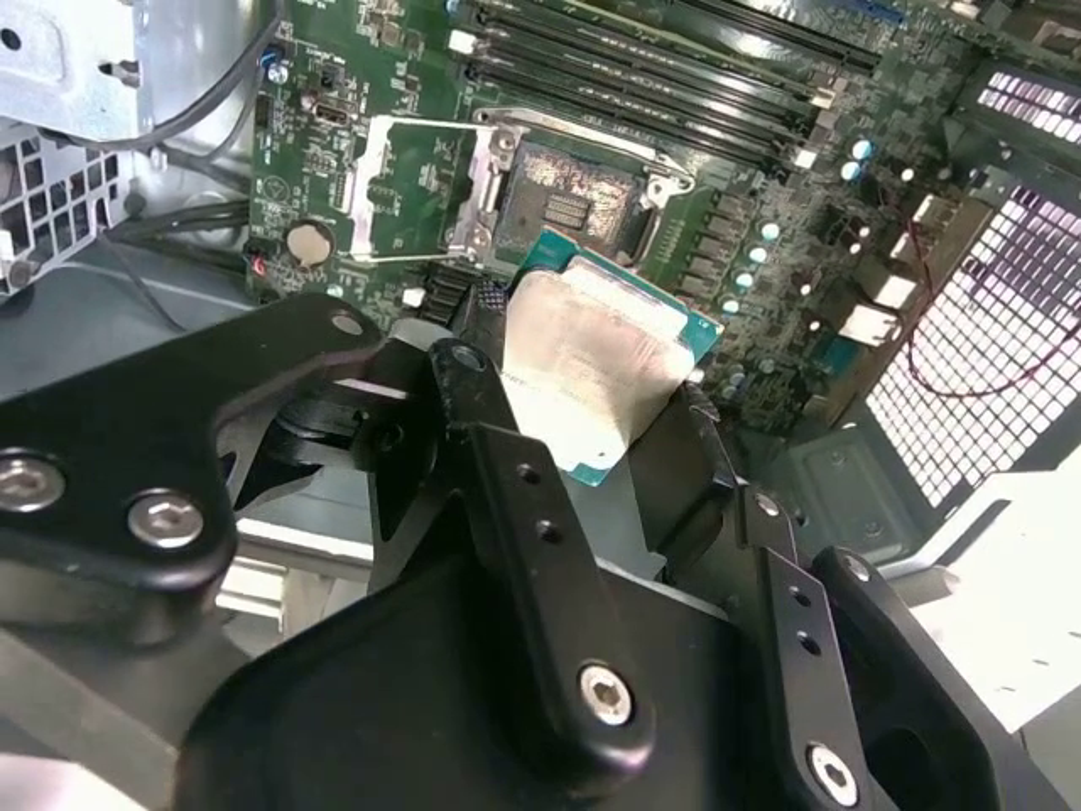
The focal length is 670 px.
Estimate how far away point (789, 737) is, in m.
0.068
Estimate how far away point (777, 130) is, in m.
0.284
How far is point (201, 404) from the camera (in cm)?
7.6
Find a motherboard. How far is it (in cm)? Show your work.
Location: (730, 147)
Opposite edges: (260, 93), (934, 237)
Span in pixels = sqrt((934 - 260)^2 + (237 - 93)^2) = 689 px
True span: about 30.2 cm
Distance = focal length * true span / span in pixels = 670 * 30.2 / 689 = 29.4 cm
